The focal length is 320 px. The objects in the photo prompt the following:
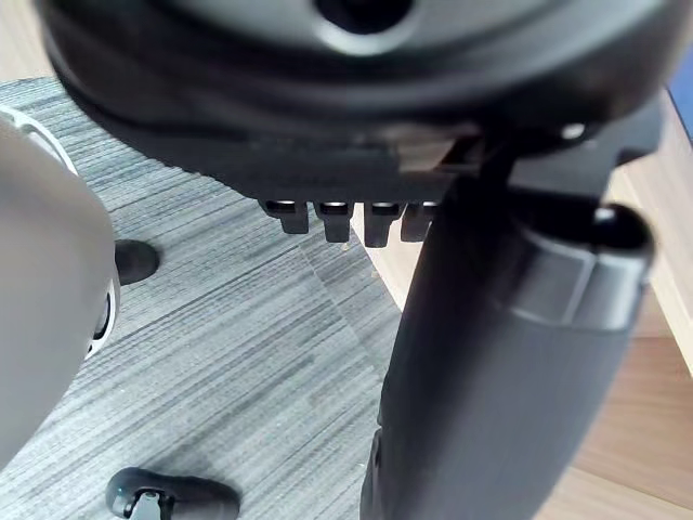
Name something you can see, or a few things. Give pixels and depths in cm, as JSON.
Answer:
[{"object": "palm", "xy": [357, 98], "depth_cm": 4.1}]

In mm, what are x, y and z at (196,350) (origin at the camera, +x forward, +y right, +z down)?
(531, -269, 120)

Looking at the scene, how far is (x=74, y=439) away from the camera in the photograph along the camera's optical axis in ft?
1.515

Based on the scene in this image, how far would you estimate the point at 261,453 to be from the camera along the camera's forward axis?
1.816ft

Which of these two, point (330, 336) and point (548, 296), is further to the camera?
point (330, 336)

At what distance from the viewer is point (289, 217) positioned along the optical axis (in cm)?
12.4

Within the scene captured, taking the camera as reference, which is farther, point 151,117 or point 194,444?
point 194,444

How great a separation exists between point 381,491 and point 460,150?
0.257 feet

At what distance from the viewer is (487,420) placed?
5.2 cm

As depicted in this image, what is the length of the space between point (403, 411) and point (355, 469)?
2.100ft

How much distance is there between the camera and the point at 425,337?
5.9cm

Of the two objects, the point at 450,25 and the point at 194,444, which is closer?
the point at 450,25

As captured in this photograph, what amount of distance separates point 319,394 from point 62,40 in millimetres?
615

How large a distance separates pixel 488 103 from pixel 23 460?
27.01 inches

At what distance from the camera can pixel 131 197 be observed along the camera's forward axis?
1.701 ft

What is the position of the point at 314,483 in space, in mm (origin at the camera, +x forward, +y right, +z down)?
(581, -83, 369)

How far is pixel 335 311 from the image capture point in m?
0.628

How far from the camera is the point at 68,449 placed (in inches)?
18.05
